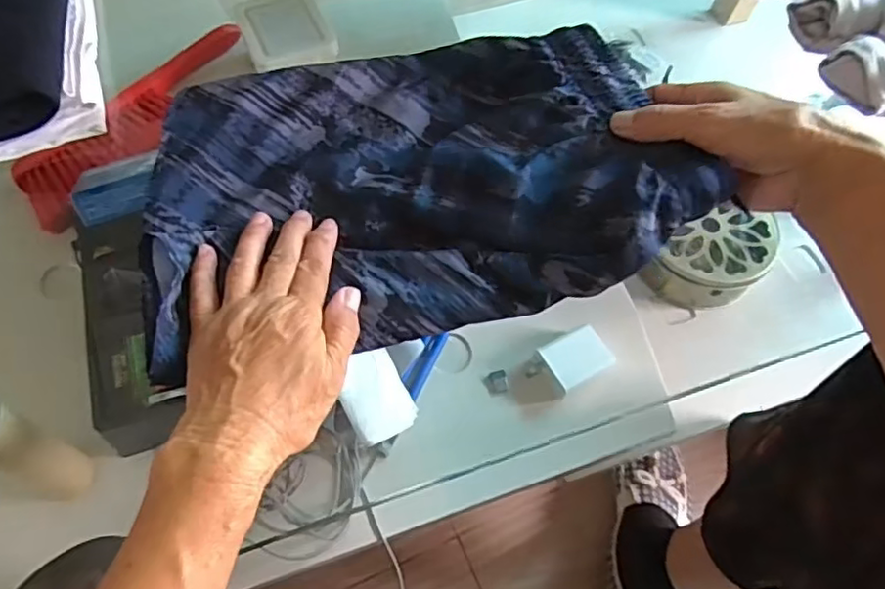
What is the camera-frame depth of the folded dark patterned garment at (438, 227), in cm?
41.5
